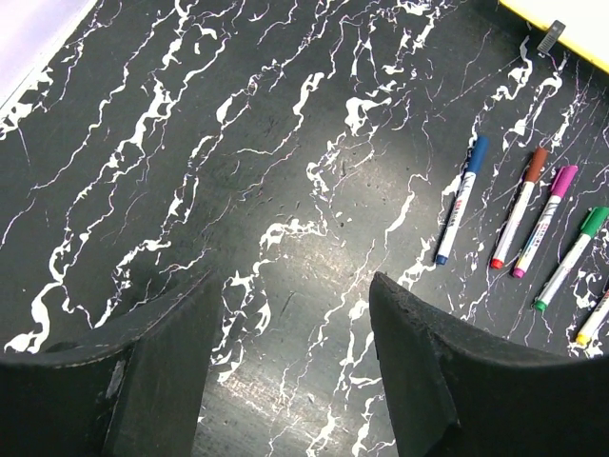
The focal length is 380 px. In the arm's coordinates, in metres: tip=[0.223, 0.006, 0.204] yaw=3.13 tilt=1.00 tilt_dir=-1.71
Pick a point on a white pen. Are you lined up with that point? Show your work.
White pen: at (538, 159)
Going straight down, the gripper lands at: (255, 276)
Offset right in the image ~ 0.296 m
Offset up in the image ~ 0.124 m
Image right, in the arm's axes = (cos(yaw), sin(yaw)) = (cos(3.13), sin(3.13)) = (-1.000, 0.012)
Image up, in the arm's axes = (-sin(yaw), cos(yaw)) = (-0.012, -1.000)
Move = offset right * image right + offset up * image up = 0.296 * (-1.000, 0.012) + 0.124 * (-0.012, -1.000) = (-0.297, -0.120) m
New position = tip + move = (0.223, 0.006) + (-0.297, -0.120) = (-0.074, -0.114) m
Distance to move = sqrt((-0.297)**2 + (-0.120)**2) = 0.320 m
Lined up (within 0.02 m)? 0.320 >= 0.02, so no
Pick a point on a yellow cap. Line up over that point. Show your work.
Yellow cap: at (582, 340)
Going straight down, the gripper lands at: (255, 276)
Offset right in the image ~ 0.340 m
Offset up in the image ~ -0.065 m
Image right, in the arm's axes = (cos(yaw), sin(yaw)) = (cos(3.13), sin(3.13)) = (-1.000, 0.012)
Image up, in the arm's axes = (-sin(yaw), cos(yaw)) = (-0.012, -1.000)
Move = offset right * image right + offset up * image up = 0.340 * (-1.000, 0.012) + (-0.065) * (-0.012, -1.000) = (-0.339, 0.069) m
New position = tip + move = (0.223, 0.006) + (-0.339, 0.069) = (-0.116, 0.075) m
Distance to move = sqrt((-0.339)**2 + 0.069**2) = 0.346 m
Already lined up (within 0.02 m)? 0.346 >= 0.02, so no
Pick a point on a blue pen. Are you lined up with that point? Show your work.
Blue pen: at (479, 152)
Going straight down, the gripper lands at: (255, 276)
Offset right in the image ~ 0.225 m
Offset up in the image ~ 0.127 m
Image right, in the arm's axes = (cos(yaw), sin(yaw)) = (cos(3.13), sin(3.13)) = (-1.000, 0.012)
Image up, in the arm's axes = (-sin(yaw), cos(yaw)) = (-0.012, -1.000)
Move = offset right * image right + offset up * image up = 0.225 * (-1.000, 0.012) + 0.127 * (-0.012, -1.000) = (-0.227, -0.124) m
New position = tip + move = (0.223, 0.006) + (-0.227, -0.124) = (-0.004, -0.118) m
Distance to move = sqrt((-0.227)**2 + (-0.124)**2) = 0.259 m
Lined up (within 0.02 m)? 0.259 >= 0.02, so no
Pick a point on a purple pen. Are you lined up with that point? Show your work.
Purple pen: at (565, 175)
Going straight down, the gripper lands at: (255, 276)
Offset right in the image ~ 0.329 m
Offset up in the image ~ 0.109 m
Image right, in the arm's axes = (cos(yaw), sin(yaw)) = (cos(3.13), sin(3.13)) = (-1.000, 0.012)
Image up, in the arm's axes = (-sin(yaw), cos(yaw)) = (-0.012, -1.000)
Move = offset right * image right + offset up * image up = 0.329 * (-1.000, 0.012) + 0.109 * (-0.012, -1.000) = (-0.330, -0.105) m
New position = tip + move = (0.223, 0.006) + (-0.330, -0.105) = (-0.107, -0.099) m
Distance to move = sqrt((-0.330)**2 + (-0.105)**2) = 0.346 m
Lined up (within 0.02 m)? 0.346 >= 0.02, so no
